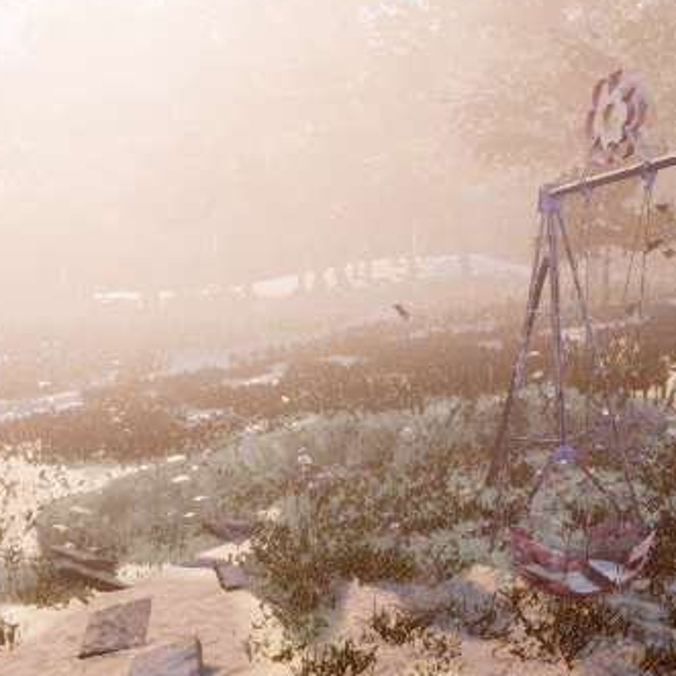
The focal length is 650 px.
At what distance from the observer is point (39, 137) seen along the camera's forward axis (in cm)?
6255

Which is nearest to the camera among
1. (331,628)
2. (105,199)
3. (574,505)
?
(331,628)

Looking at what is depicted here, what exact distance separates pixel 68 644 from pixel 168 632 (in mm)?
1650

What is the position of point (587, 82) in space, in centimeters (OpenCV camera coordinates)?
(1530, -1526, 4311)

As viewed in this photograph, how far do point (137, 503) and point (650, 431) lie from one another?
12.5 meters

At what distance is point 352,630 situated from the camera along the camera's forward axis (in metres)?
9.42

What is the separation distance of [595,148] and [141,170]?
58.8 m

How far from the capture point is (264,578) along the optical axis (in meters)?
11.0

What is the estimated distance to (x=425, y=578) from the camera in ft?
35.4

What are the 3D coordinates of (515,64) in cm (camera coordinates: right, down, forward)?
(1369, -2057, 5428)

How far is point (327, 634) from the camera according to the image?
30.8 feet

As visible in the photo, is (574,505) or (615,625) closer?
(615,625)

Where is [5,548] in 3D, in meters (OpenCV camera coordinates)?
(-6.91, 4.40, 12.98)

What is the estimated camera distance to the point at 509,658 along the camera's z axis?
855 cm

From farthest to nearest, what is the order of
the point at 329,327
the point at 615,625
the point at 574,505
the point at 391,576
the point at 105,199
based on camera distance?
the point at 105,199 > the point at 329,327 > the point at 574,505 > the point at 391,576 > the point at 615,625

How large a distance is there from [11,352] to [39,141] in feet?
80.6

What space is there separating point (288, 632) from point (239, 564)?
2617mm

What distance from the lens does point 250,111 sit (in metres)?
57.1

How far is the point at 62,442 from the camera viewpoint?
19607 millimetres

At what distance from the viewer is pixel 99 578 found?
11.8 meters

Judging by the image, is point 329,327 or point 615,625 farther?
point 329,327

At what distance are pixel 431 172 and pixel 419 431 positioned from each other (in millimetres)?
63821

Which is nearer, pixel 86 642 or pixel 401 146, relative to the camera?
pixel 86 642
